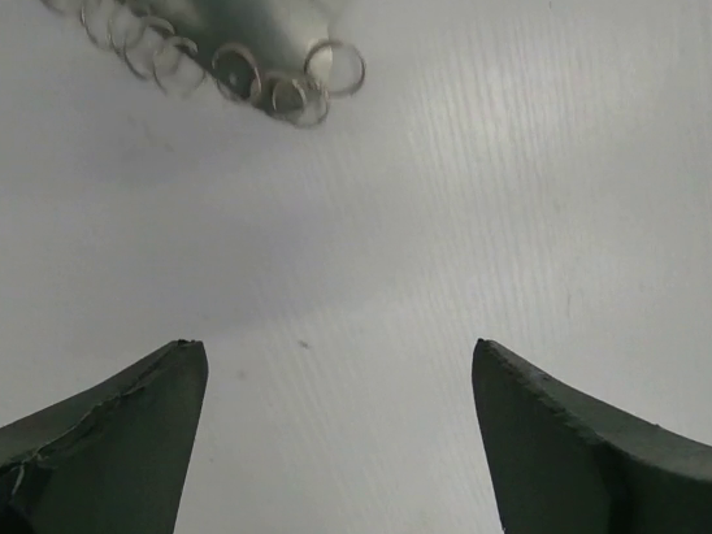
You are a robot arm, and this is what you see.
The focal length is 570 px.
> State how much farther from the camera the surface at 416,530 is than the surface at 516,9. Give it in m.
Just about 0.091 m.
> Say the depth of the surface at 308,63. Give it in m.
Somewhere near 0.238 m.
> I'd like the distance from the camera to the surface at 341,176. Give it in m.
The depth is 0.254 m.
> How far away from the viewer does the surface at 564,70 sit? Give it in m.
0.240 m from the camera.
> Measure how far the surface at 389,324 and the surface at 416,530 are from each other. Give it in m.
~0.134 m
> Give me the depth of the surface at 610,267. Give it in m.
Estimated at 0.271 m.
